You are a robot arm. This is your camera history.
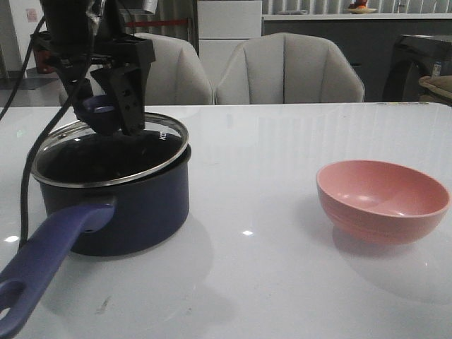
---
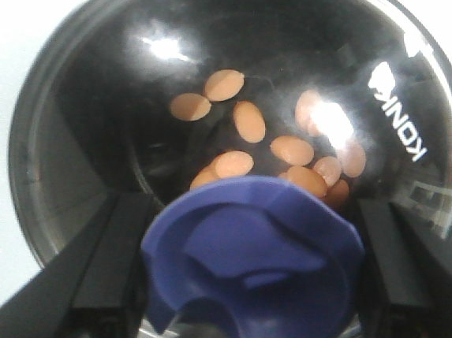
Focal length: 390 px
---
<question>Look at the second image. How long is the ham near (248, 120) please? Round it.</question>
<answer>3 centimetres</answer>
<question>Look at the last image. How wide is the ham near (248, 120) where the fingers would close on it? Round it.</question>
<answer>2 centimetres</answer>
